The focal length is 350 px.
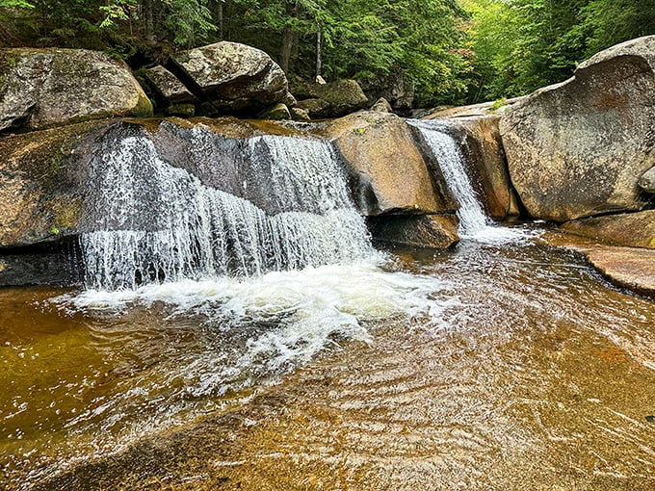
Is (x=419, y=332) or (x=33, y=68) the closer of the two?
(x=419, y=332)

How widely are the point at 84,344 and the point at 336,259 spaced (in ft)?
13.3

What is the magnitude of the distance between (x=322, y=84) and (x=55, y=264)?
398 inches

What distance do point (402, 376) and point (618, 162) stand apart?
315 inches

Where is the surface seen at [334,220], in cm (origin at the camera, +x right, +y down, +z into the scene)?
(14, -49, 700)

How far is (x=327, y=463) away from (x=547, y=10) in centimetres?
1642

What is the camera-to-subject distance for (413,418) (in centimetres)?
264

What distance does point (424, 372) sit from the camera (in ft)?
10.6

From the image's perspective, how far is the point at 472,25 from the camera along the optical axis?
24672 mm

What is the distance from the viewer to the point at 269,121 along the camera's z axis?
8461mm

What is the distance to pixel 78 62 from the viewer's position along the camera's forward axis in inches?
268

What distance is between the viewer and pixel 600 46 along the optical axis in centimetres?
1030

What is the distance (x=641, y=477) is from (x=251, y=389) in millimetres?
2704

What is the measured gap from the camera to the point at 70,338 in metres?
3.88

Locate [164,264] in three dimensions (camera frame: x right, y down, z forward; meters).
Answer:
(-2.61, 0.30, 5.66)

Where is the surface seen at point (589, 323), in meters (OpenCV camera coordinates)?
(3.07, 0.92, 4.16)

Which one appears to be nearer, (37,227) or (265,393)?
(265,393)

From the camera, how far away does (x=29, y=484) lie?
2.09m

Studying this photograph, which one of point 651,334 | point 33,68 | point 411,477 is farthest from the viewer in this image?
point 33,68

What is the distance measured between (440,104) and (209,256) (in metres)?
21.1

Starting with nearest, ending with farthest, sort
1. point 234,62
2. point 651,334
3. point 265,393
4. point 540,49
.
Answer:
point 265,393, point 651,334, point 234,62, point 540,49

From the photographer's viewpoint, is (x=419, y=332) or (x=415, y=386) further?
(x=419, y=332)

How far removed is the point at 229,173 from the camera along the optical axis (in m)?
6.56
